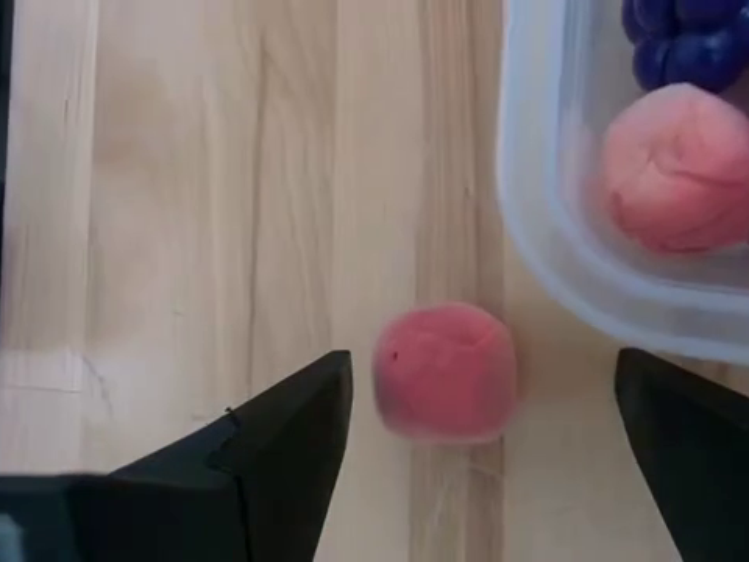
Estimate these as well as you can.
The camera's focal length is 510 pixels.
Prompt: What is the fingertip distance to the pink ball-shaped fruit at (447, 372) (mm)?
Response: 11 mm

